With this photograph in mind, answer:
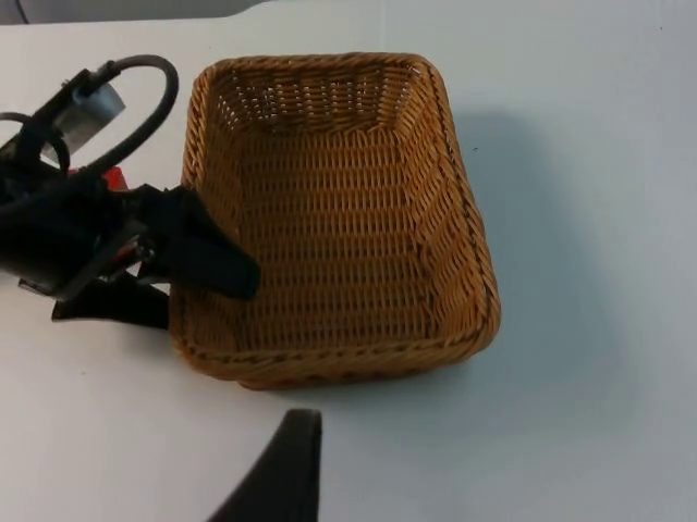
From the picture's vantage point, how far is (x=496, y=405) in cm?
44.0

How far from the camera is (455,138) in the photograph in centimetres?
50.1

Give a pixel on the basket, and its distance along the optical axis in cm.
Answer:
[328,208], 54.4 cm

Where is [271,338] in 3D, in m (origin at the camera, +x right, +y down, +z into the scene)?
(-0.054, 0.042, 0.468)

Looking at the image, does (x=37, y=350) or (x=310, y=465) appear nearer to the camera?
(x=310, y=465)

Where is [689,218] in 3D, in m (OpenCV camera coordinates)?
(0.276, -0.050, 0.541)

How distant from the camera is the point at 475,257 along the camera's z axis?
1.424 ft

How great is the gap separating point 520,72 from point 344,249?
28.7 cm

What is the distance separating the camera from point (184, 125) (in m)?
0.608

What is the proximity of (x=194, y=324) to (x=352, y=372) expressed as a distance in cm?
10.4

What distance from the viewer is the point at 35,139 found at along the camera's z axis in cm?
35.4

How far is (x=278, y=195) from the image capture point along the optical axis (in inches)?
21.74

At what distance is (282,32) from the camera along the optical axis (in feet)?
2.297

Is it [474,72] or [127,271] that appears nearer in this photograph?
[127,271]

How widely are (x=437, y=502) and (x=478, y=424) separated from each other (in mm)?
59

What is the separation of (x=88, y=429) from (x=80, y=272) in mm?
137

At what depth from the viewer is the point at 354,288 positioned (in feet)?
1.620

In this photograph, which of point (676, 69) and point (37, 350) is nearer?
point (37, 350)
